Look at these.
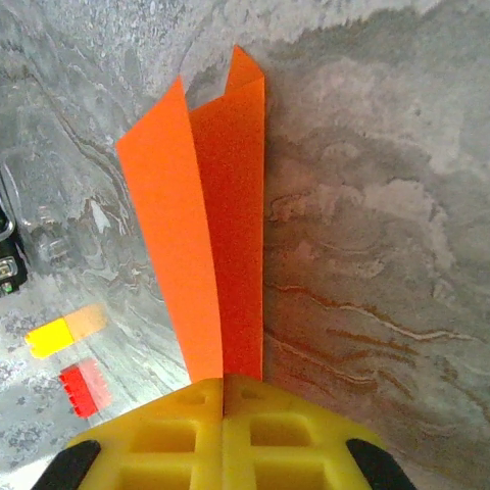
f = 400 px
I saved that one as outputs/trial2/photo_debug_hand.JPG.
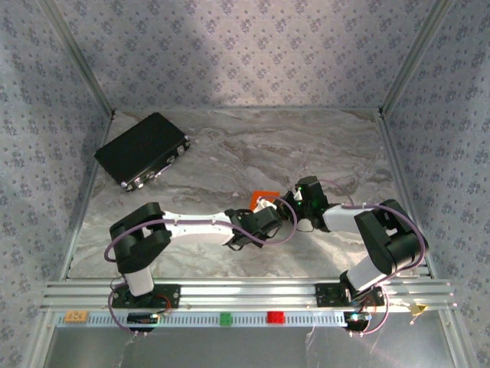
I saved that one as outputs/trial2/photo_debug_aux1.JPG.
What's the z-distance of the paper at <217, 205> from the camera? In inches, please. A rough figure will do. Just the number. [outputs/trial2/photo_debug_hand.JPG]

4

